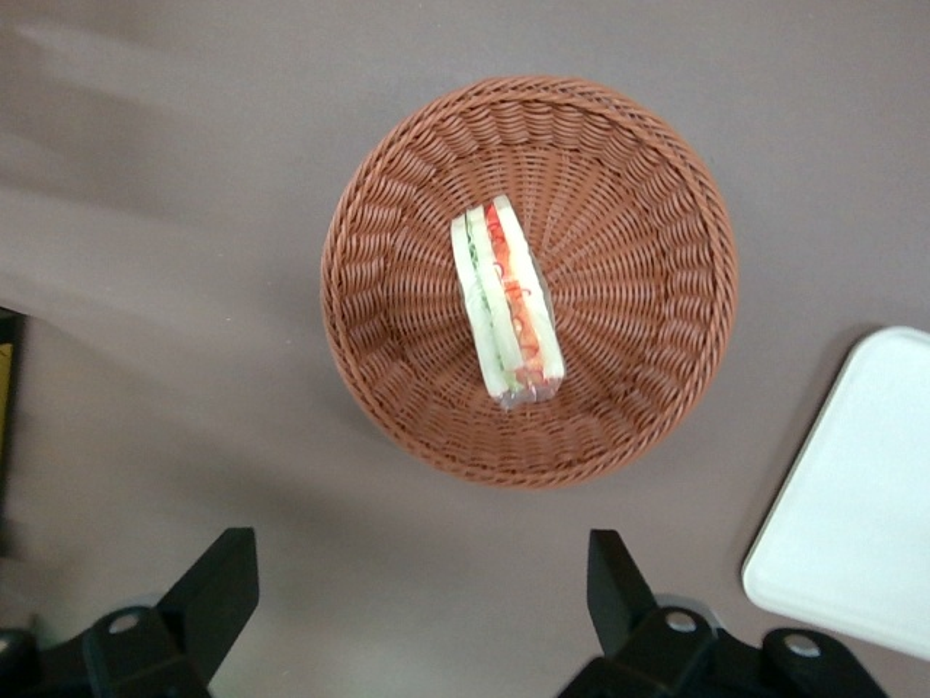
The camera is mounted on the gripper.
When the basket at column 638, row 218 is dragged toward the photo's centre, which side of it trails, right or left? Right.
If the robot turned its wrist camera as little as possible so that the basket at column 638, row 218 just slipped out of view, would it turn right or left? Left.
